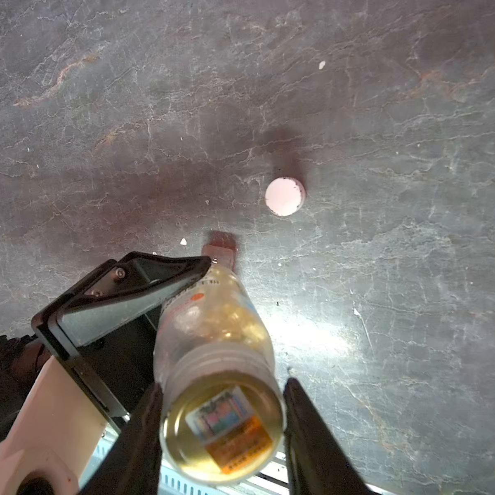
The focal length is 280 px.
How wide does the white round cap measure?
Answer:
34 mm
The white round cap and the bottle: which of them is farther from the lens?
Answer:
the white round cap
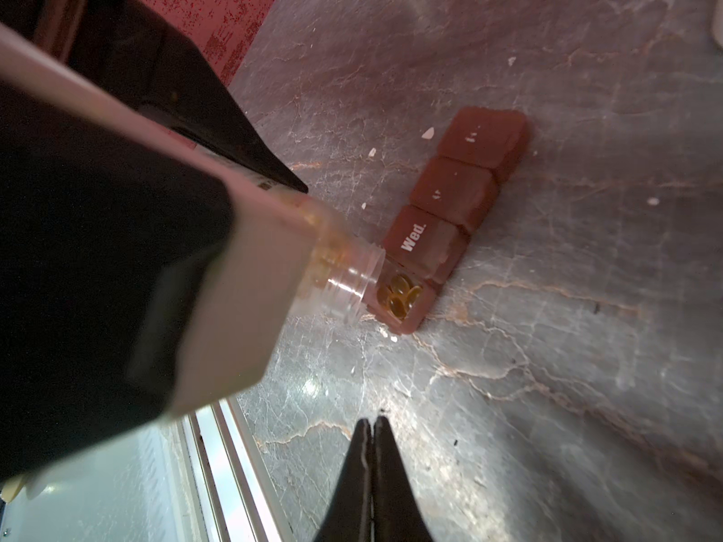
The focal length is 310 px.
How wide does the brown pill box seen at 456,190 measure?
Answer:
28 mm
